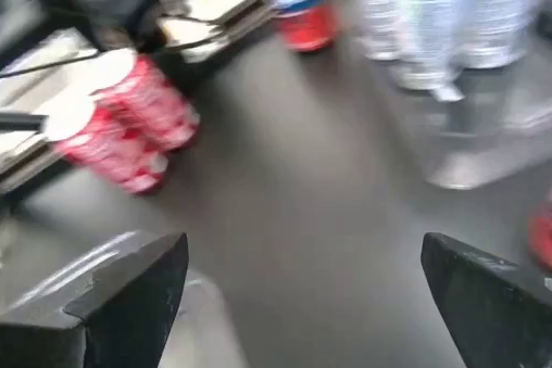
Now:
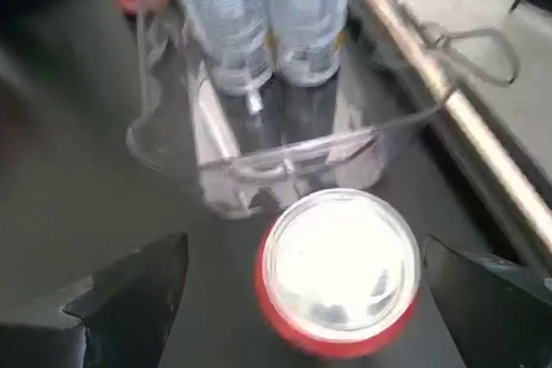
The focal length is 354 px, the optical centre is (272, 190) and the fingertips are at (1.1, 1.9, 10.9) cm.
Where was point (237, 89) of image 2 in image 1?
[428, 84]
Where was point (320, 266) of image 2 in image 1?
out of view
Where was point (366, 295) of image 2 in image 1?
out of view
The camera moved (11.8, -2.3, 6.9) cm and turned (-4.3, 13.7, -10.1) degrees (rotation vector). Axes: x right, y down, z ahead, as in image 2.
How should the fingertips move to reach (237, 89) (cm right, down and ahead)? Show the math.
In image 1: (428, 84)
Lens distortion: small
Corrected for the turn = (428, 84) rotated by (4.3, -13.7, 10.1) degrees = (355, 84)
Parallax in x = 355 − 237 = 118 px
Pixels from centre = 355 − 272 = 83 px
Depth = (focal length × move right − pixels from centre × move ahead) / parallax = (354 × 11.8 − 83 × 6.9) / 118 = (4177.2 − 572.7) / 118 = 3604.5 / 118 = 30.5 cm
Right of the camera = (x − centre x) × depth / focal length = (237 − 272) × 30.5 / 354 = -3.0 cm
Down from the camera = (y − centre y) × depth / focal length = (89 − 190) × 30.5 / 354 = -8.7 cm
Offset = (right, down, depth) − fingertips = (-3.0, -8.7, 30.5) − (1.1, 1.9, 10.9) = (-4.1, -10.6, 19.6) cm
Would the fingertips close on that exact spot? no
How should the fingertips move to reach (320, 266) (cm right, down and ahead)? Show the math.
In image 1: out of view, so can't triangulate
Depth by eye ≈ 12.3 cm
Right of the camera = (x − centre x) × depth / focal length = (320 − 272) × 12.3 / 354 = 1.7 cm
Down from the camera = (y − centre y) × depth / focal length = (266 − 190) × 12.3 / 354 = 2.6 cm
Offset = (right, down, depth) − fingertips = (1.7, 2.6, 12.3) − (1.1, 1.9, 10.9) = (0.6, 0.7, 1.4) cm
Would the fingertips close on that exact spot? maybe
